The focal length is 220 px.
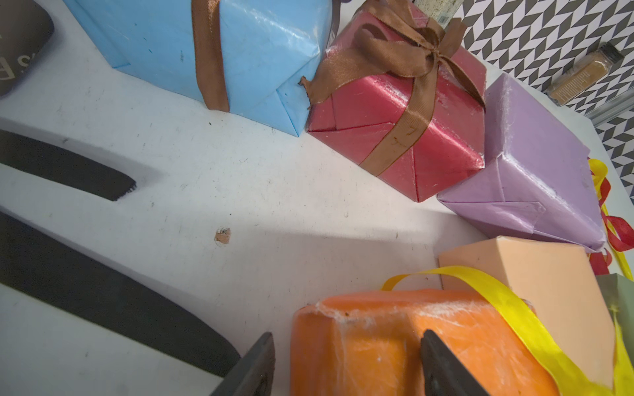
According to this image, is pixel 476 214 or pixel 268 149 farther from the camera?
pixel 476 214

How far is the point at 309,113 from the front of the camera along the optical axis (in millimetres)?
189

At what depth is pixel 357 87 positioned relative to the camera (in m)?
0.150

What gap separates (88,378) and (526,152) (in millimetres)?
326

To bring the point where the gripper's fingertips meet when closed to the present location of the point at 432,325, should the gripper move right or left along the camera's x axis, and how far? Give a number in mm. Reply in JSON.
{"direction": "right", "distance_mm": 44}

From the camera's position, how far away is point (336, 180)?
0.204 m

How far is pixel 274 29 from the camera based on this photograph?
0.416ft

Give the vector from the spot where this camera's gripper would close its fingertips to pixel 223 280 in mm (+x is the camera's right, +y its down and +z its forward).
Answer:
(-70, -6, 48)

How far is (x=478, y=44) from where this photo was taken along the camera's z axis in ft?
1.409

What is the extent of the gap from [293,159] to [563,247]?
0.251 metres

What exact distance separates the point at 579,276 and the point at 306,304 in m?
0.235

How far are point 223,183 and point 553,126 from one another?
328 millimetres

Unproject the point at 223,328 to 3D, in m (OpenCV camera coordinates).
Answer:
(-0.066, 0.069, 0.135)

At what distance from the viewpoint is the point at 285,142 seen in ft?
0.647

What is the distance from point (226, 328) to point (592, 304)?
289mm

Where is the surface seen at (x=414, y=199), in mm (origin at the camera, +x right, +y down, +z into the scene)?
(84, -8, 224)

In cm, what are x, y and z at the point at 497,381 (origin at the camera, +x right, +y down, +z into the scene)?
(7.5, 7.3, 10.0)

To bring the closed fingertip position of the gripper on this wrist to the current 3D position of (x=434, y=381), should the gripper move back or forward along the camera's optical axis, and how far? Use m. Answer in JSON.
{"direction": "back", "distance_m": 0.020}

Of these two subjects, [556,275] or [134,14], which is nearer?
[134,14]

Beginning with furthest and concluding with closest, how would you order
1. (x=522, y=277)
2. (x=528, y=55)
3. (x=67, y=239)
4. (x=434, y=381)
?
(x=528, y=55), (x=522, y=277), (x=67, y=239), (x=434, y=381)

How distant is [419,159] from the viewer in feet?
0.595

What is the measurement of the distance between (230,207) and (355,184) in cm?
11.1

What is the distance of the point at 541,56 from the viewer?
0.455 meters

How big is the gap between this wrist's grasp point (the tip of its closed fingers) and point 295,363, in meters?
0.056

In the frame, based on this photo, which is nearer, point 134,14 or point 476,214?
point 134,14

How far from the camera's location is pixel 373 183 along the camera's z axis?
220 millimetres

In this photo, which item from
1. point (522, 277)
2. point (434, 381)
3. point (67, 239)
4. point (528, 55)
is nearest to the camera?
point (434, 381)
